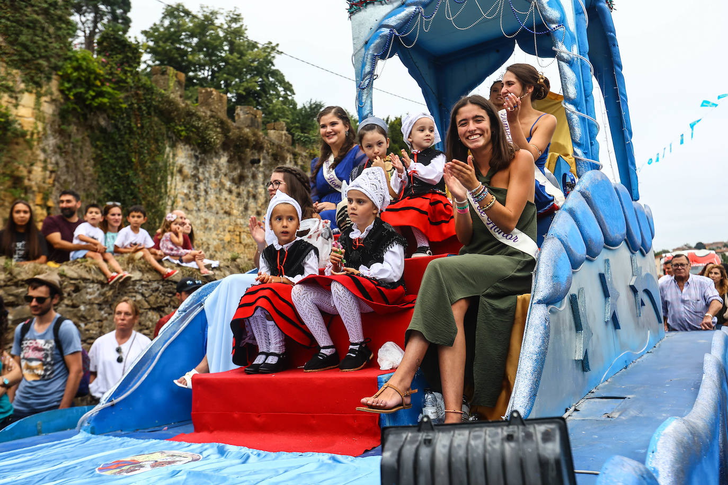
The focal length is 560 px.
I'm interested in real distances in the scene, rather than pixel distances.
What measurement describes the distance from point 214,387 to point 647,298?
3058 mm

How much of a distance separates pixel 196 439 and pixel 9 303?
16.3ft

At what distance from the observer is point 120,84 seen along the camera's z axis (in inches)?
516

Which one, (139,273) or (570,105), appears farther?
(139,273)

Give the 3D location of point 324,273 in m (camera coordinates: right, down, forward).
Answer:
(-0.25, 0.20, 3.55)

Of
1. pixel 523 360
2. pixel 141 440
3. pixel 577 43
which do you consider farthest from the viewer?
pixel 577 43

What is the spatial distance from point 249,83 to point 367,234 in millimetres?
25983

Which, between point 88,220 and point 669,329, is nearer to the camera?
point 669,329

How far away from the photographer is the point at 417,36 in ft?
19.2

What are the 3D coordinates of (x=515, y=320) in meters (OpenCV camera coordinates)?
(0.64, 0.33, 2.37)

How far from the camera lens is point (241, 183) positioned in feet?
57.8

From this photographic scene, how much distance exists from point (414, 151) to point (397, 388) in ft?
7.49

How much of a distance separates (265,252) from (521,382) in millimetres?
2070

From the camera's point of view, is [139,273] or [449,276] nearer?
[449,276]

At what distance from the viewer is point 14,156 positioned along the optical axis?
10242 millimetres

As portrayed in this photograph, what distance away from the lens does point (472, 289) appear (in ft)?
7.74

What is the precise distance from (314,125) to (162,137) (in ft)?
49.5

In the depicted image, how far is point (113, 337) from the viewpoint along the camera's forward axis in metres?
4.97

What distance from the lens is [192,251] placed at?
29.9ft

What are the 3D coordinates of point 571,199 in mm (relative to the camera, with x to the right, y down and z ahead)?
(991, -206, 2678)

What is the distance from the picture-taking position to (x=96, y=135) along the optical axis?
41.1 ft

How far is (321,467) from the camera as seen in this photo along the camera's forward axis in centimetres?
216

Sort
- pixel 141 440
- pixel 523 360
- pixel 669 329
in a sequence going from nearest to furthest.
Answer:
pixel 523 360 < pixel 141 440 < pixel 669 329
